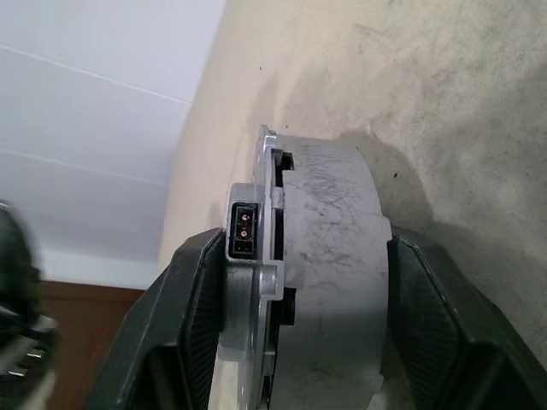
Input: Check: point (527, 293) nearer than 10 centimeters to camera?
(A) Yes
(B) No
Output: A
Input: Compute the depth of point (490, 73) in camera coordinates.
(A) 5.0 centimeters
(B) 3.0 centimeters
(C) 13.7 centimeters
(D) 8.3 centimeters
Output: D
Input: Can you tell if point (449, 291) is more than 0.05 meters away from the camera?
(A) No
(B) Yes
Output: B
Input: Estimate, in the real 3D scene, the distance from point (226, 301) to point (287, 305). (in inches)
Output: 0.6 inches
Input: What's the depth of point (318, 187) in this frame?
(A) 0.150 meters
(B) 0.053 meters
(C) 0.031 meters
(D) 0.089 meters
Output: D
